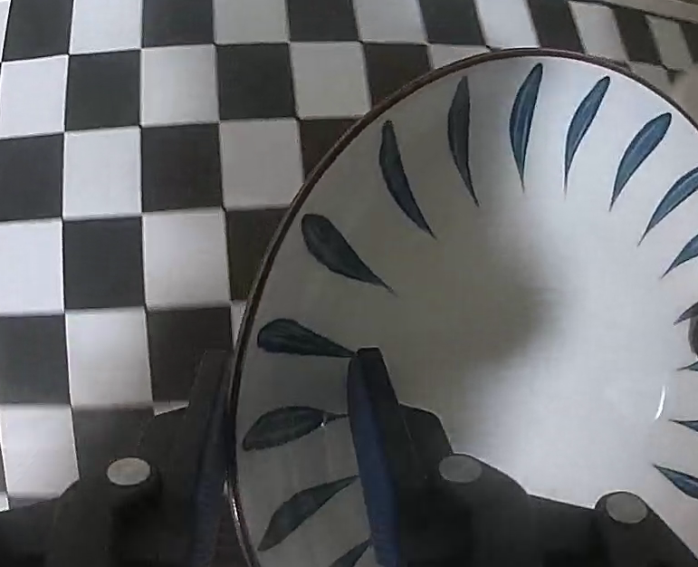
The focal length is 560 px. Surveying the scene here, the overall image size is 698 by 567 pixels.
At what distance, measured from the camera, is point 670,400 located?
0.200 metres

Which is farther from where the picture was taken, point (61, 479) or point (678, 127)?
point (61, 479)

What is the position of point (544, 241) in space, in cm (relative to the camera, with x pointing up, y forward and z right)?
(1.4, 19.5, 7.2)

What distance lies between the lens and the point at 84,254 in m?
0.261

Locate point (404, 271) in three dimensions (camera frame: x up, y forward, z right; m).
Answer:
(0.004, 0.178, 0.018)

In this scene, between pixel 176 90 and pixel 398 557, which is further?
pixel 176 90

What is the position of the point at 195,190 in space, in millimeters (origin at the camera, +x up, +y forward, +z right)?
(47, 277, -79)

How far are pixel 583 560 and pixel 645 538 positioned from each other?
1.0cm

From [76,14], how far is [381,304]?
0.249 meters

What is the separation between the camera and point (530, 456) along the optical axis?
0.632 feet

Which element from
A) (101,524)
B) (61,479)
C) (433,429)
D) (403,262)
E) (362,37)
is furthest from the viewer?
(362,37)

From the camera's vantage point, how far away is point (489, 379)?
0.195 metres

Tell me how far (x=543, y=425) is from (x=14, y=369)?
9.72 inches

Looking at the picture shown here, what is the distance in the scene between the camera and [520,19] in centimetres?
33.6

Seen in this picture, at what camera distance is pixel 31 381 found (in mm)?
248

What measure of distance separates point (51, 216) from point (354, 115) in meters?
0.174

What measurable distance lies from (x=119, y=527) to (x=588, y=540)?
7.1cm

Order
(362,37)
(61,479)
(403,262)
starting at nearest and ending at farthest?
(403,262) → (61,479) → (362,37)

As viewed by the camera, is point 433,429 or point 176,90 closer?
point 433,429

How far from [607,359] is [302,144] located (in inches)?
7.37

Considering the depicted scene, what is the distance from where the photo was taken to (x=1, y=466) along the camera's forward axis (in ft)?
0.786

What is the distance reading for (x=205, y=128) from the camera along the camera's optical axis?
0.281 m

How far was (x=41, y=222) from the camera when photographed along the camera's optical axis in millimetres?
256
